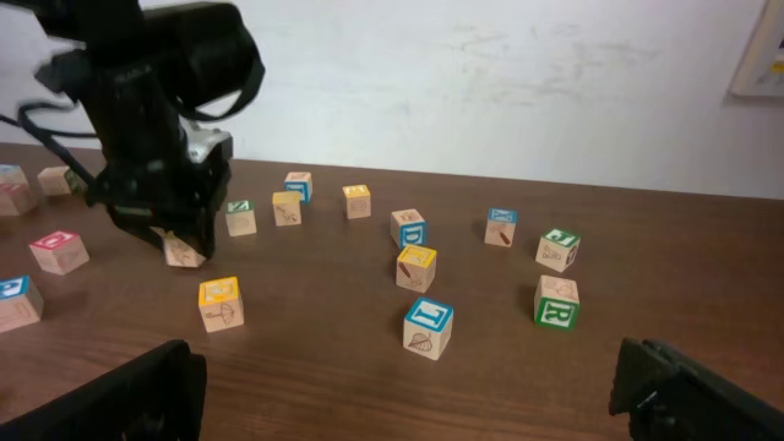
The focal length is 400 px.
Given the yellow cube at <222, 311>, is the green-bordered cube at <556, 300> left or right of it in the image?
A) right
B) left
A
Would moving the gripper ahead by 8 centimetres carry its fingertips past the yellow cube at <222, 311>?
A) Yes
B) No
B
